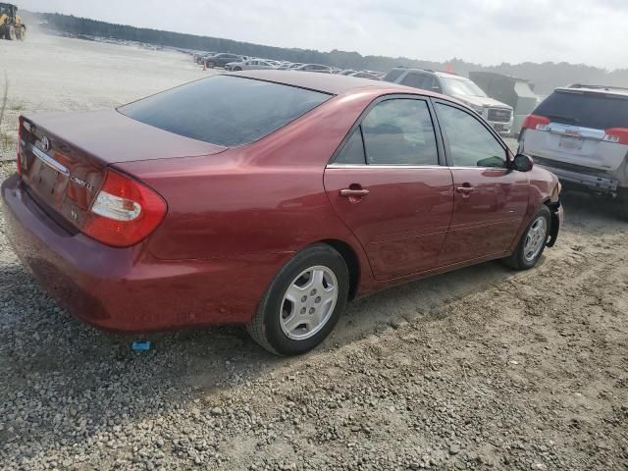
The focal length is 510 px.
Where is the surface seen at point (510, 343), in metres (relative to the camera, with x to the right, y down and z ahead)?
(1.38, 0.76, 3.62)

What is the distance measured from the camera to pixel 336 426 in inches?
101

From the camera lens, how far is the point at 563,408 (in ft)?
9.70

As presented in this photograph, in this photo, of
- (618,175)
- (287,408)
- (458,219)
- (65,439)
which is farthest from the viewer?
(618,175)

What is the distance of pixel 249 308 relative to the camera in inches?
107

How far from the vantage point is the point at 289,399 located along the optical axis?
8.89 ft

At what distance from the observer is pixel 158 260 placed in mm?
2314

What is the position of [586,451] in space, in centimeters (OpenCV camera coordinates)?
(140, 111, 264)

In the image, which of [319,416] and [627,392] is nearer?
[319,416]

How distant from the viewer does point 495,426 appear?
2.72 meters

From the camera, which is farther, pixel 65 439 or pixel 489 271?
pixel 489 271

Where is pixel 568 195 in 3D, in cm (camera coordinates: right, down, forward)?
(440, -69, 888)

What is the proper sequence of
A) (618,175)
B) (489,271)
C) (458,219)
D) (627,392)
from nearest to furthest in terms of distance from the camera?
(627,392) < (458,219) < (489,271) < (618,175)

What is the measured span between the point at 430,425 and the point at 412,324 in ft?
3.58

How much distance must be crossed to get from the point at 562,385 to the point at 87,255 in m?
2.84

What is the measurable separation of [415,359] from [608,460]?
1.12m

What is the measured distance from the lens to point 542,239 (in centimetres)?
517

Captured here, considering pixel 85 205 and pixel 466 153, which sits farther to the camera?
pixel 466 153

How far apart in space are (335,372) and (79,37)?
85.2 metres

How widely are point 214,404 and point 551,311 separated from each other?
2952 millimetres

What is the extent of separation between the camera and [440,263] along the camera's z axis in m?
3.89

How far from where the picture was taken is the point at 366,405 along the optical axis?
274cm

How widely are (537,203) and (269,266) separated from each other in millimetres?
3136
